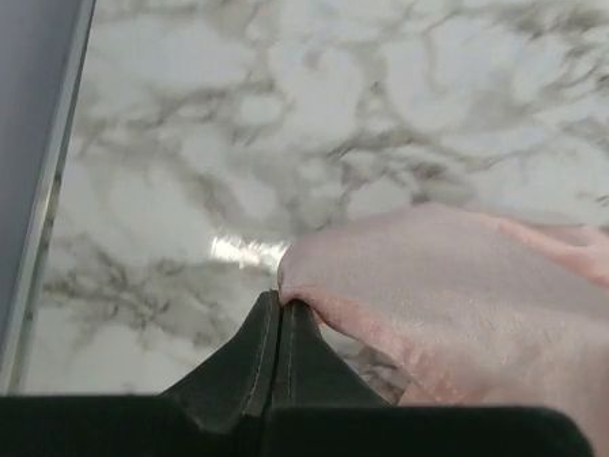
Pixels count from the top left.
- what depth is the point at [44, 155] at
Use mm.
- Approximately 457 millimeters
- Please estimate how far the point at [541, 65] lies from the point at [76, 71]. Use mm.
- Approximately 392 millimeters
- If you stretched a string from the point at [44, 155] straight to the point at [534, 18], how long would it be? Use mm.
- Approximately 429 millimeters
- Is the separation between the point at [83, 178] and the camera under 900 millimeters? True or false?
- True
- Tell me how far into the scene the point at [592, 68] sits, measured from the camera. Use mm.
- Approximately 434 millimeters
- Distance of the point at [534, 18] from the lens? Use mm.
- Approximately 440 millimeters
